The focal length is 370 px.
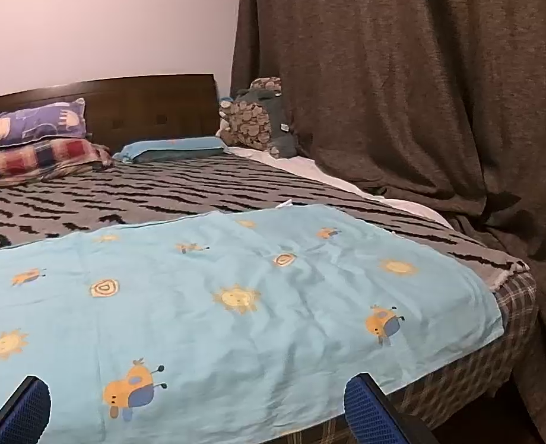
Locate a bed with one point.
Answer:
[170, 220]

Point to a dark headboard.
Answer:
[135, 104]

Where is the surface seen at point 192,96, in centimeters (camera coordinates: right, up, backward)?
(-45.4, 77.6, -210.3)

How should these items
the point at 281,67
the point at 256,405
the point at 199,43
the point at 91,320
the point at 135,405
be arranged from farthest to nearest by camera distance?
1. the point at 199,43
2. the point at 281,67
3. the point at 91,320
4. the point at 256,405
5. the point at 135,405

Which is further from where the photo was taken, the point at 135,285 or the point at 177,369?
the point at 135,285

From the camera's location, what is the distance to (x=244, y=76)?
2.196m

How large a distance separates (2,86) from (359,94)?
1.862 meters

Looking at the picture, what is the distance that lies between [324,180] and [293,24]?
2.852ft

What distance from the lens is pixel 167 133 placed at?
2045mm

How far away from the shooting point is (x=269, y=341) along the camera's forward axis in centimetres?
35.6

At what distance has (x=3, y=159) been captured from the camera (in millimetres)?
1329

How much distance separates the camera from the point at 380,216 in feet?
2.852

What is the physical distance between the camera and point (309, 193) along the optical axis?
108.8cm

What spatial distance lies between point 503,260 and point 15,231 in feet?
3.576

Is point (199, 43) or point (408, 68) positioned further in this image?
point (199, 43)

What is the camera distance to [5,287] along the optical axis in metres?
0.451

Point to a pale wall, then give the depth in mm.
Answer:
(53,8), 1613 mm

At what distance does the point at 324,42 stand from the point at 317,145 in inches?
17.74

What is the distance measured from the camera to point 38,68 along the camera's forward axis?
165.6cm

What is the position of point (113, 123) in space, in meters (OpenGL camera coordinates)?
(-0.870, 0.589, -1.885)
